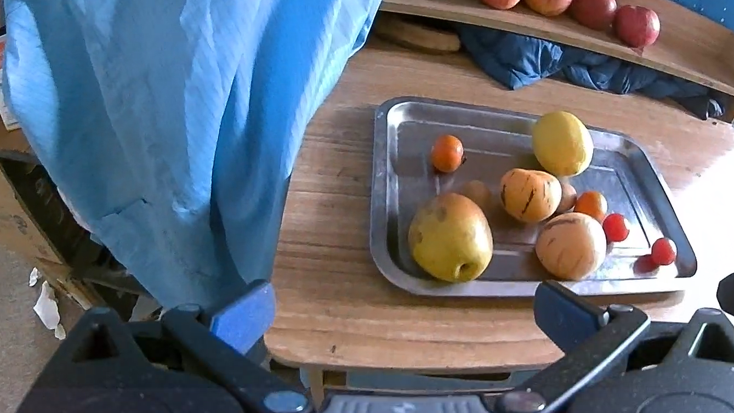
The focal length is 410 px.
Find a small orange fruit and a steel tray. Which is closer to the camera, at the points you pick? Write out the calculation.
Small orange fruit: pixel (448, 152), depth ≈ 32.1 cm
Steel tray: pixel (496, 137), depth ≈ 38.1 cm
Depths: 32.1 < 38.1
Answer: small orange fruit
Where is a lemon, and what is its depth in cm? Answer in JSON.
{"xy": [560, 137], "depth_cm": 33.1}
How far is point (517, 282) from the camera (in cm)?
25.7
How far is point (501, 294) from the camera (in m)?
0.25
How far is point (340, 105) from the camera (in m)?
0.38
